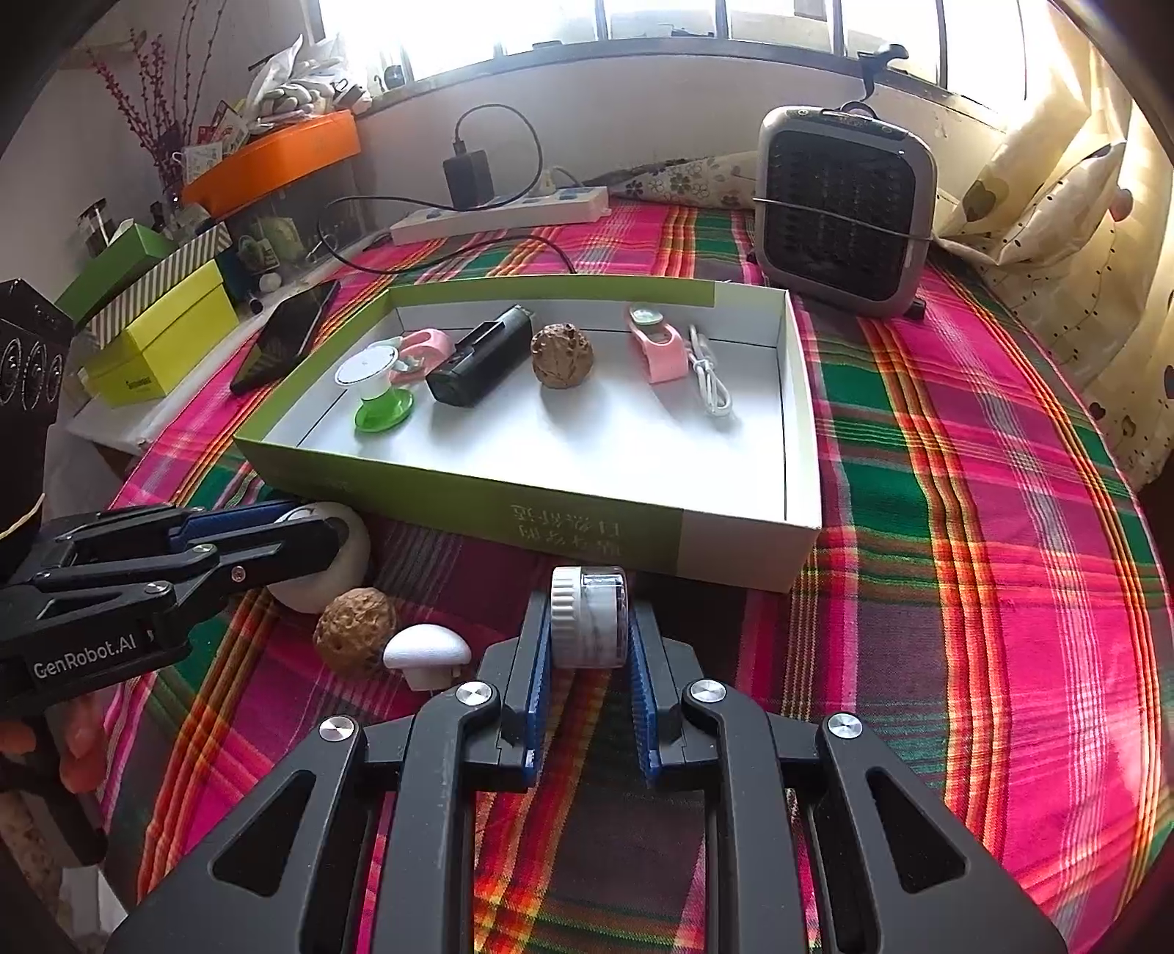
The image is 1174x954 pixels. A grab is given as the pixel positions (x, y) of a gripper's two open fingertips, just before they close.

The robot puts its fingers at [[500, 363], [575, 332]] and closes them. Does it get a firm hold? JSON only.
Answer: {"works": false, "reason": "misses"}

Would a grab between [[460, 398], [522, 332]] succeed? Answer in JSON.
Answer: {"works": false, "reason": "misses"}

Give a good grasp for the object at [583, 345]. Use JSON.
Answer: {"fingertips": [[512, 383], [616, 365]]}

